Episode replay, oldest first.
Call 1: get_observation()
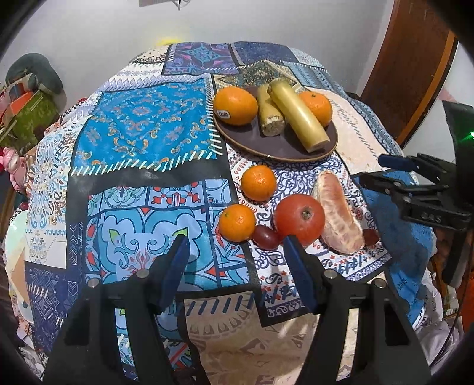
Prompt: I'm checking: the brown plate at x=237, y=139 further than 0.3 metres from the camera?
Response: No

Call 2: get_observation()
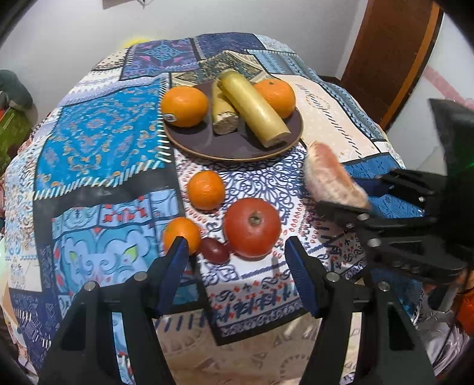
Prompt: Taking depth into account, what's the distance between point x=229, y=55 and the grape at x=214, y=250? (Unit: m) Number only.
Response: 0.441

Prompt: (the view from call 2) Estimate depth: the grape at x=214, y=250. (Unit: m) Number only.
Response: 0.147

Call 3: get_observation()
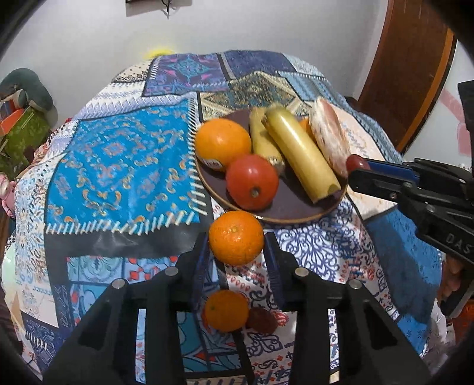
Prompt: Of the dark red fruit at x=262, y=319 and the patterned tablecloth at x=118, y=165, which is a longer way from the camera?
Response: patterned tablecloth

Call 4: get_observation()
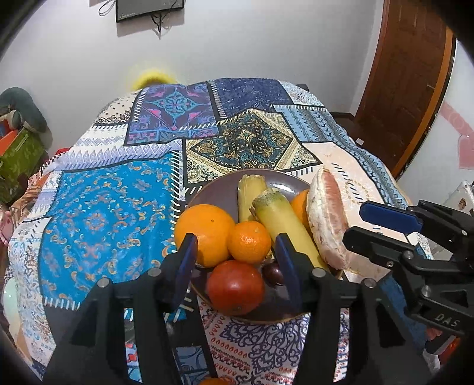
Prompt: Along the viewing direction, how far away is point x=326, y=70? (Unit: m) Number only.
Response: 1.253

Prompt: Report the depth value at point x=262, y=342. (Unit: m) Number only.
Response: 0.131

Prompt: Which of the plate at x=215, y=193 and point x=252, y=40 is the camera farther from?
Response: point x=252, y=40

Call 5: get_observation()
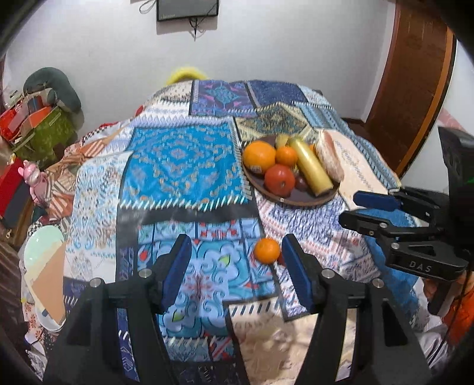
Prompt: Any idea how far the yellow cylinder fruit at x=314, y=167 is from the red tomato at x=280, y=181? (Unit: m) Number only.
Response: 0.072

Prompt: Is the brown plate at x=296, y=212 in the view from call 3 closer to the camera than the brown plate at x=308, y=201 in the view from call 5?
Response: Yes

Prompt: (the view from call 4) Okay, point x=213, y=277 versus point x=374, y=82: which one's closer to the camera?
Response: point x=213, y=277

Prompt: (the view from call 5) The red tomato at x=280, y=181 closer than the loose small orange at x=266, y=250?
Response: No

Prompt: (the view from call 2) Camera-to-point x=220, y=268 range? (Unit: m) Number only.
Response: 0.147

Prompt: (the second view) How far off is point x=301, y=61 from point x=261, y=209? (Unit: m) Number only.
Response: 0.548

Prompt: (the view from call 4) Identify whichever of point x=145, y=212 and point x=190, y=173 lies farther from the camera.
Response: point x=190, y=173

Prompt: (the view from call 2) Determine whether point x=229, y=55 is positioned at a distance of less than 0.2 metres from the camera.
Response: No

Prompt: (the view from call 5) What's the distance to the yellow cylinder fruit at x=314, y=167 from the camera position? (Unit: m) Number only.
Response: 0.282

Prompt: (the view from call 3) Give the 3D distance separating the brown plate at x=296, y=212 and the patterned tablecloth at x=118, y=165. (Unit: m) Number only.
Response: 0.219

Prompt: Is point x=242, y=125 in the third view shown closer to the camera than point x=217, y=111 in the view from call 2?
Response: No

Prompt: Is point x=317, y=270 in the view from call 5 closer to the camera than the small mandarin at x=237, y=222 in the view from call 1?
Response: Yes

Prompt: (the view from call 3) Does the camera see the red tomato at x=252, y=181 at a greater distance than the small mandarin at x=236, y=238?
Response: Yes

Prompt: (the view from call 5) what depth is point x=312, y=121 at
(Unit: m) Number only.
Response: 0.509

